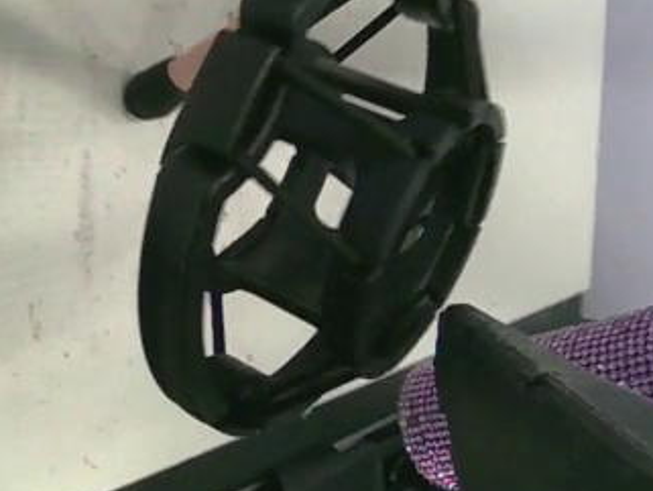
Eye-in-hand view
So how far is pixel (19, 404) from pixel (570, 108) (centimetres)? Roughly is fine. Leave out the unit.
54
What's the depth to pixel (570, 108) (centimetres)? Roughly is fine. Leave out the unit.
72
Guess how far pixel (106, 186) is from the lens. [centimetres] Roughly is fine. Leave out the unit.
33
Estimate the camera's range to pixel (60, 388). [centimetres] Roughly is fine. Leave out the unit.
32
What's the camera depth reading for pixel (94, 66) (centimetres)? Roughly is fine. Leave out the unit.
32
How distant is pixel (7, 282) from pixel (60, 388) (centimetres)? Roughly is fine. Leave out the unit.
5
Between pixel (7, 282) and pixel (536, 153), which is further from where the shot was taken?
pixel (536, 153)
